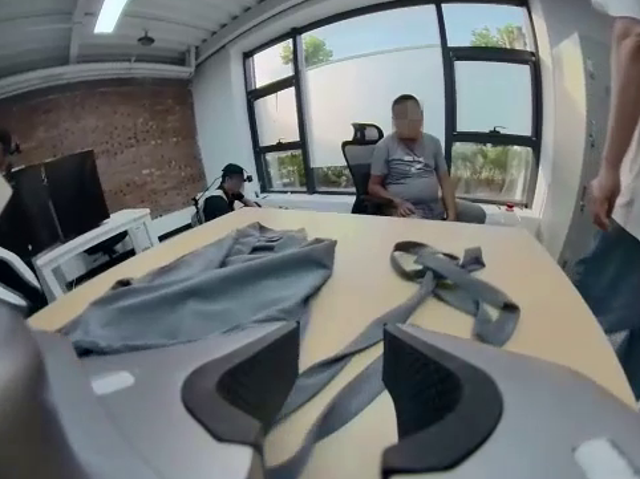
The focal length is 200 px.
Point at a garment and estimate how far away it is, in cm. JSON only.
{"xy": [409, 169], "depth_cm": 120.7}
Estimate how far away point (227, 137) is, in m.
2.501
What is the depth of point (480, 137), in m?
1.614
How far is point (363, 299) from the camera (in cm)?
26.3
